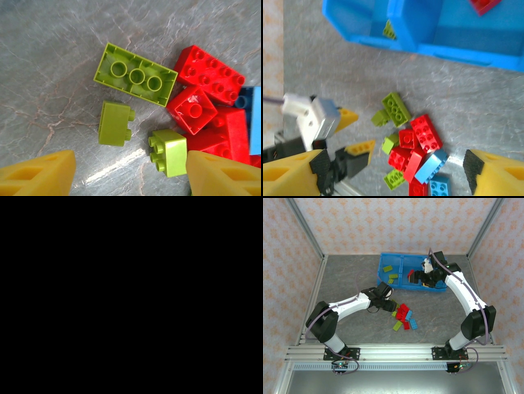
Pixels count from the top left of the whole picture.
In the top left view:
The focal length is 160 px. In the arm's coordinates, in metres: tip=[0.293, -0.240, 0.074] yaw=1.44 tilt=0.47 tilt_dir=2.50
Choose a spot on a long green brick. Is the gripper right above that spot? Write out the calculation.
Long green brick: at (136, 74)
Going straight down, the gripper lands at: (121, 142)
Error right in the picture ~ 0.016 m
Error up in the picture ~ 0.053 m
Picture right, in the arm's axes = (cos(yaw), sin(yaw)) = (cos(1.44), sin(1.44)) = (0.130, 0.991)
Picture up, in the arm's axes = (-sin(yaw), cos(yaw)) = (-0.991, 0.130)
Move = error right * picture right + error up * picture up = 0.016 * (0.130, 0.991) + 0.053 * (-0.991, 0.130) = (-0.050, 0.023) m
New position = tip + move = (0.293, -0.240) + (-0.050, 0.023) = (0.243, -0.217) m
Length of the move = sqrt((-0.050)**2 + 0.023**2) = 0.055 m
Lined up (within 0.02 m)? 0.055 >= 0.02, so no
